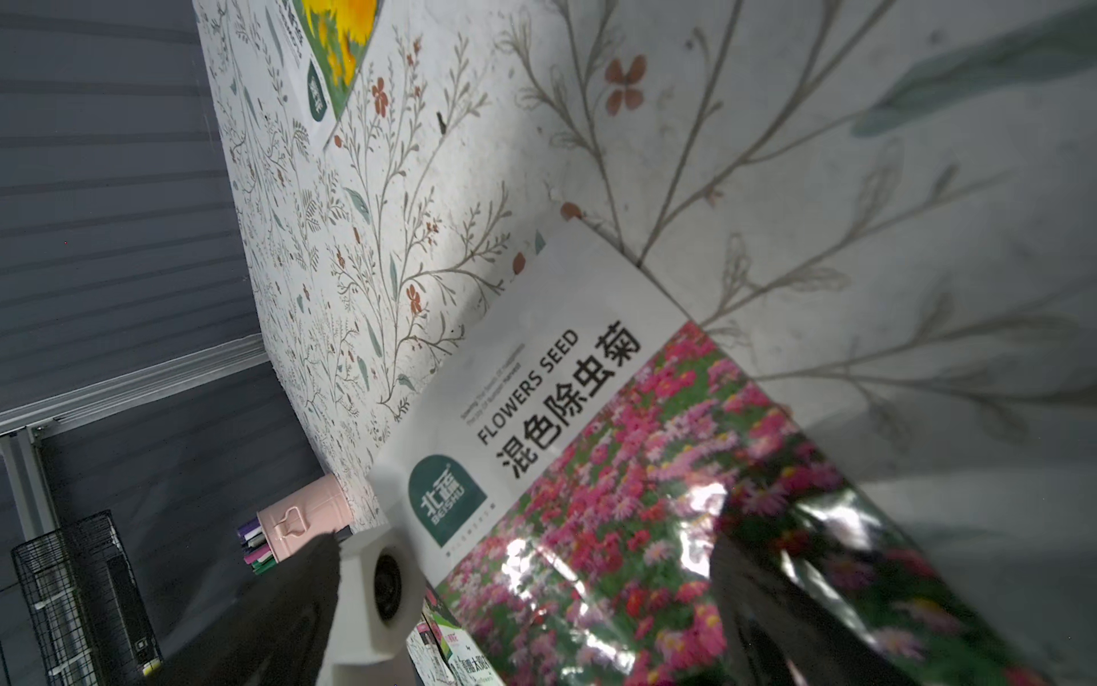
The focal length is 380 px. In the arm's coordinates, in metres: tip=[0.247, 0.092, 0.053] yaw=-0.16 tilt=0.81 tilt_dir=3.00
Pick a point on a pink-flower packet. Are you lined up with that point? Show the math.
Pink-flower packet: pixel (624, 475)
Where the gripper would land, going straight down: (607, 486)
Offset right in the picture ≈ 0.002 m
Offset up in the picture ≈ 0.003 m
Picture right, in the arm's axes = (cos(yaw), sin(yaw)) = (cos(-0.16), sin(-0.16)) = (0.987, -0.159)
Picture up, in the arm's axes = (-sin(yaw), cos(yaw)) = (0.159, 0.987)
Move = offset right · picture right + offset up · picture up = 0.002 · (0.987, -0.159) + 0.003 · (0.159, 0.987) = (0.002, 0.003) m
New position = tip + move = (0.247, 0.092) + (0.002, 0.003) = (0.249, 0.095) m
Length of the move = √(0.002² + 0.003²) = 0.004 m
Lined up (within 0.02 m)? 0.004 < 0.02, so yes
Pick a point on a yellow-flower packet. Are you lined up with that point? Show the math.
Yellow-flower packet: pixel (332, 47)
Where the gripper would land, going straight down: (607, 486)
Offset right in the picture ≈ -0.189 m
Offset up in the picture ≈ 0.119 m
Picture right, in the arm's axes = (cos(yaw), sin(yaw)) = (cos(-0.16), sin(-0.16)) = (0.987, -0.159)
Picture up, in the arm's axes = (-sin(yaw), cos(yaw)) = (0.159, 0.987)
Move = offset right · picture right + offset up · picture up = -0.189 · (0.987, -0.159) + 0.119 · (0.159, 0.987) = (-0.168, 0.148) m
New position = tip + move = (0.247, 0.092) + (-0.168, 0.148) = (0.079, 0.240) m
Length of the move = √((-0.168)² + 0.148²) = 0.224 m
Lined up (within 0.02 m)? 0.224 ≥ 0.02, so no
